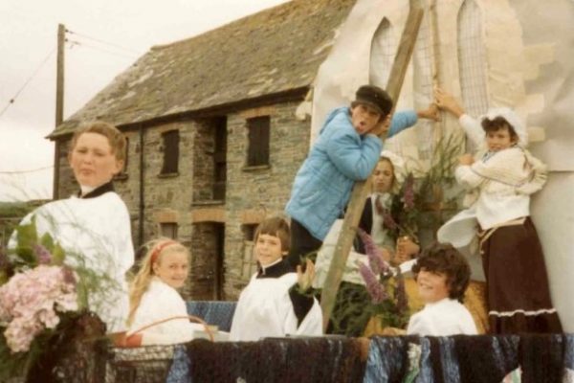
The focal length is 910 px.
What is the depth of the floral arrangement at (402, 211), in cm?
512.9
